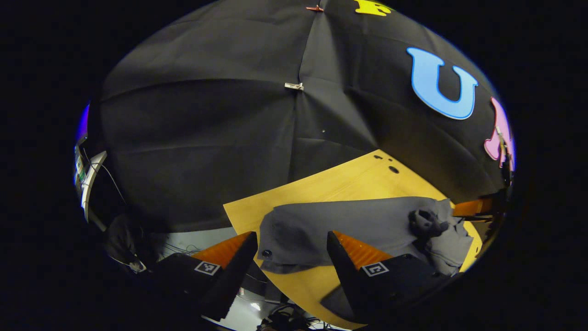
Between the dark shirt at (349,225) and the counter at (349,181), what's closest to the camera?
The dark shirt.
Find out if the spot at pixel (410,201) is farther than 600 millimeters from the camera
Nope.
What's the length of the vector from the counter at (349,181) to the dark shirt at (349,225) (millimeters)?
About 204 millimeters.
Say the depth of the spot at pixel (399,234). Measure in millimeters.
About 250 millimeters.
Which is farther from the spot the photo was taken from, the spot at pixel (352,183) or the spot at pixel (282,276)?
The spot at pixel (352,183).
checking depth order, the spot at pixel (292,270) or the spot at pixel (263,236) nearer the camera?
The spot at pixel (292,270).
Give me the range from the camera to the spot at pixel (313,259). Measure in millimeters.
About 203 millimeters.
How distant is the spot at pixel (292,270) from the spot at pixel (313,259) (millimeters)?
About 41 millimeters.
